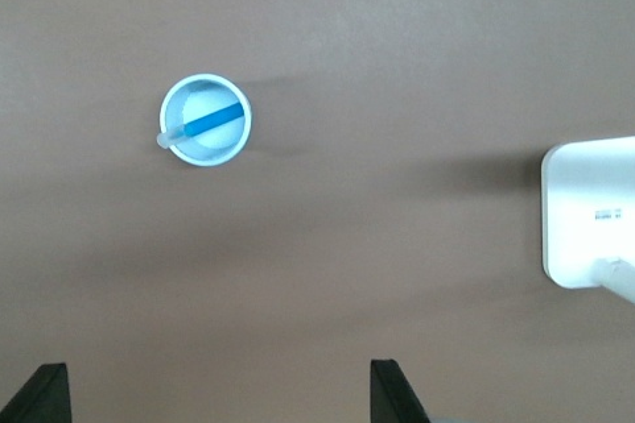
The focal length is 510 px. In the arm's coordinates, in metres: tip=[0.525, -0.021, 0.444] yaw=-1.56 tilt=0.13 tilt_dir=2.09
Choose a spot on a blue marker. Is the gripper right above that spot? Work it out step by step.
Blue marker: pixel (231, 112)
Where the gripper would land: (284, 166)
Offset right in the picture ≈ -0.059 m
Offset up in the picture ≈ 0.065 m
Picture right, in the arm's axes = (cos(yaw), sin(yaw)) = (cos(-1.56), sin(-1.56)) = (0.011, -1.000)
Picture up, in the arm's axes = (-sin(yaw), cos(yaw)) = (1.000, 0.011)
Move = offset right · picture right + offset up · picture up = -0.059 · (0.011, -1.000) + 0.065 · (1.000, 0.011) = (0.064, 0.060) m
Goal = tip + move = (0.525, -0.021) + (0.064, 0.060) = (0.589, 0.039) m
Length of the move = √(0.064² + 0.060²) = 0.088 m
Lined up (within 0.02 m)? 0.088 ≥ 0.02, so no
